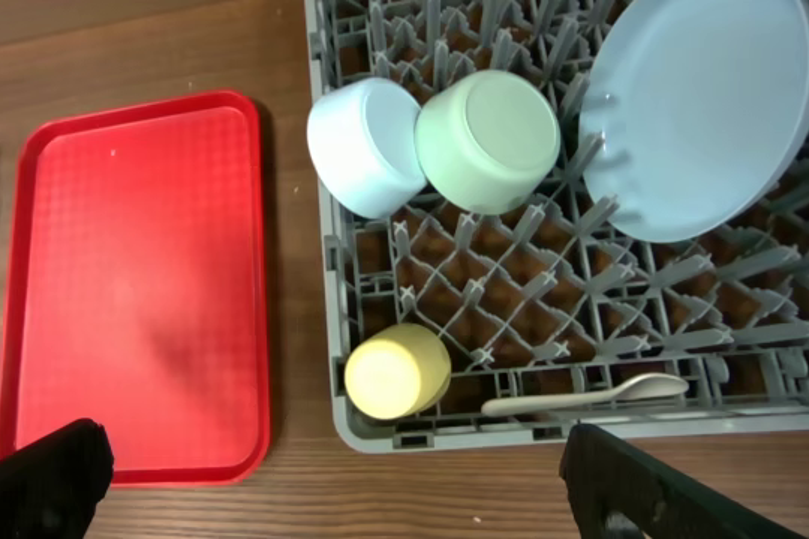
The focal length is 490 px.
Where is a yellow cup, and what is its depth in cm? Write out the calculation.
Location: (400, 366)
Endpoints: (378, 334), (417, 412)
Span in pixels = √((417 − 378)² + (412 − 334)²) = 87 px
Actual span ≈ 6.1 cm
Depth = focal length × actual span / span in pixels = 490 × 6.1 / 87 = 34.4 cm
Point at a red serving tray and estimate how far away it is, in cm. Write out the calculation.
Location: (137, 351)
Endpoints: (131, 108), (131, 484)
Span in pixels = 484 − 108 = 376 px
Actual span ≈ 40.5 cm
Depth = focal length × actual span / span in pixels = 490 × 40.5 / 376 = 52.8 cm
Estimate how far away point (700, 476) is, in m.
0.390
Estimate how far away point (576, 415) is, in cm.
37.4
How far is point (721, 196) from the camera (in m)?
0.309
